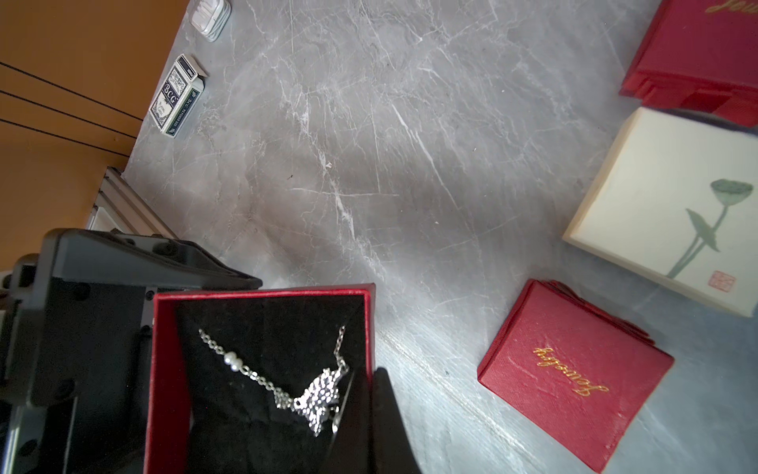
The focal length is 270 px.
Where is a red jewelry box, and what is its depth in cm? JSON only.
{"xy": [572, 364], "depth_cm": 18.3}
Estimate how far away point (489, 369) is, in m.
0.202
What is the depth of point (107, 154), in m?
0.496
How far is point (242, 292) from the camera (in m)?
0.103
